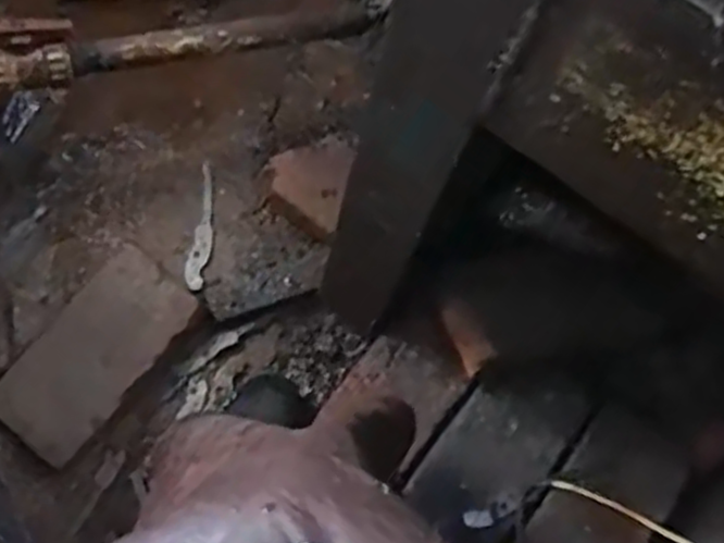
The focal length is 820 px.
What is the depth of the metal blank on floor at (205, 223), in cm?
98.2
